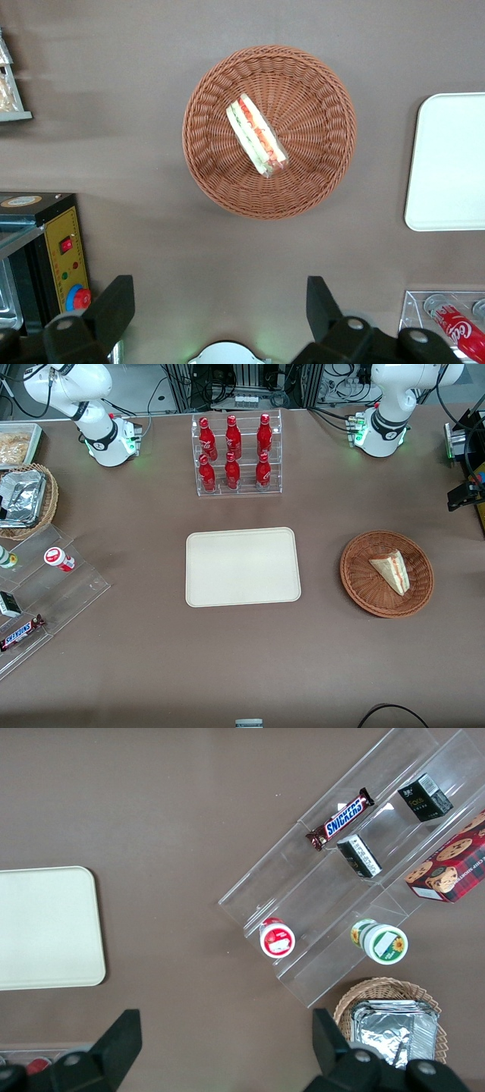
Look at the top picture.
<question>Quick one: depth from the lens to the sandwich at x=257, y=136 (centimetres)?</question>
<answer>Its depth is about 45.2 centimetres.</answer>
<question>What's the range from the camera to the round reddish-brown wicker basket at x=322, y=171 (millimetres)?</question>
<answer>About 539 millimetres.</answer>
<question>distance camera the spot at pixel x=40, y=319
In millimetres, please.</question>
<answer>Maybe 500 millimetres.</answer>
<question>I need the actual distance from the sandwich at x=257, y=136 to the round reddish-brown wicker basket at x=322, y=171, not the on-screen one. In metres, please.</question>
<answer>They're about 0.159 metres apart.</answer>
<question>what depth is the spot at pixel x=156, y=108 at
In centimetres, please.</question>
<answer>54.0 centimetres from the camera.</answer>
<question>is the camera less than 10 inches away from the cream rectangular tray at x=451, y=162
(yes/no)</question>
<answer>No</answer>
